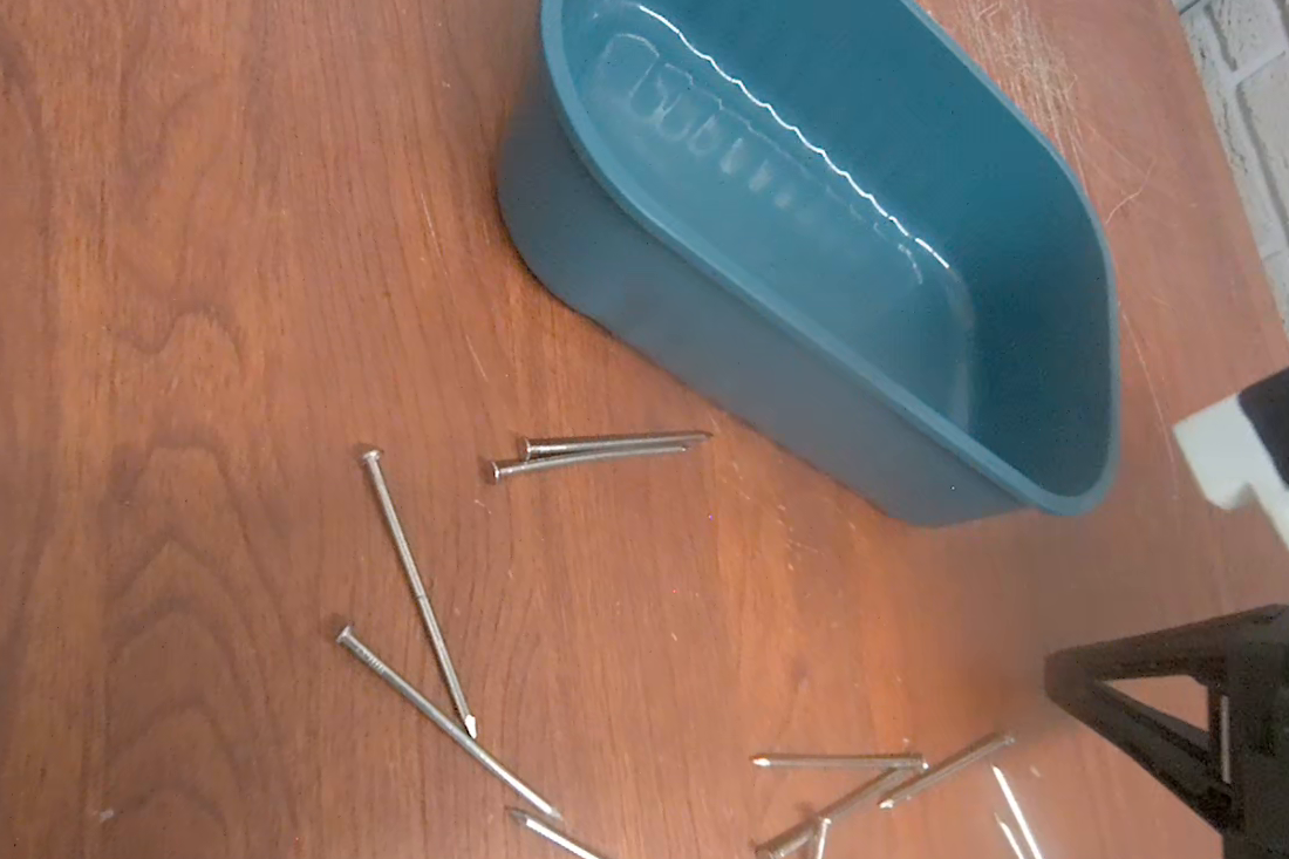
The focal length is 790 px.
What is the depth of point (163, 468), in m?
0.186
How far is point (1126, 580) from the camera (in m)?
0.391
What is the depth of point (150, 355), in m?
0.191
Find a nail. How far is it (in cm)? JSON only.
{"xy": [370, 454], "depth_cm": 20.8}
